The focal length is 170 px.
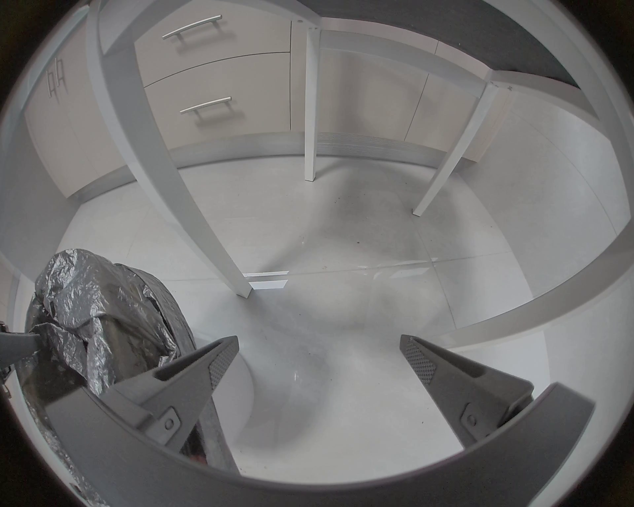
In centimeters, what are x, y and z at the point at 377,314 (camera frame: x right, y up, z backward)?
(11.6, -11.3, -30.2)

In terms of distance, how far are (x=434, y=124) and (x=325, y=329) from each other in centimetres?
67.7

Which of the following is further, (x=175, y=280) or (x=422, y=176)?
(x=422, y=176)

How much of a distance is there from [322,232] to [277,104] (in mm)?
375

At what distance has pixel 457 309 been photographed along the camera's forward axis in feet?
1.018

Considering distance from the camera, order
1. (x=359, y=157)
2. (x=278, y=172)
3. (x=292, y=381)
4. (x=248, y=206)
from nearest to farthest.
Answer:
(x=292, y=381) → (x=248, y=206) → (x=278, y=172) → (x=359, y=157)

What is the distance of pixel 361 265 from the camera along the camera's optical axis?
35.1 cm

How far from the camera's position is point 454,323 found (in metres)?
0.295

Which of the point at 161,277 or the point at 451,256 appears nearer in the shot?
the point at 161,277

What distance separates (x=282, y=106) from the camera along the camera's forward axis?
371 millimetres

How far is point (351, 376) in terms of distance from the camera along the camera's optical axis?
0.245 meters

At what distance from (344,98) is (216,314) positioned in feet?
1.934

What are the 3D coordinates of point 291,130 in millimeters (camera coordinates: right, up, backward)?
(-73, 363, -434)

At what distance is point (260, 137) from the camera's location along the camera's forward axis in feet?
1.589

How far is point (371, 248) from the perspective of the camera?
14.73 inches

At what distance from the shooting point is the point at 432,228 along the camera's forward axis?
42.2cm

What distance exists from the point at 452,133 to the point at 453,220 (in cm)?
32.1

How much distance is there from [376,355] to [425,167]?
0.748 metres

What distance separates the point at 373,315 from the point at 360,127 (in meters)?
0.506

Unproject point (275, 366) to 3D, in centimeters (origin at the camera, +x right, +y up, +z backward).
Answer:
(-6.7, -18.6, -24.6)

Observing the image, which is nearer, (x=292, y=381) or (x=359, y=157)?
(x=292, y=381)

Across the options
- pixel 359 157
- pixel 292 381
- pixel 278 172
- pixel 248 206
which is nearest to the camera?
pixel 292 381

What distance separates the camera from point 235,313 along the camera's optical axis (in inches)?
11.21
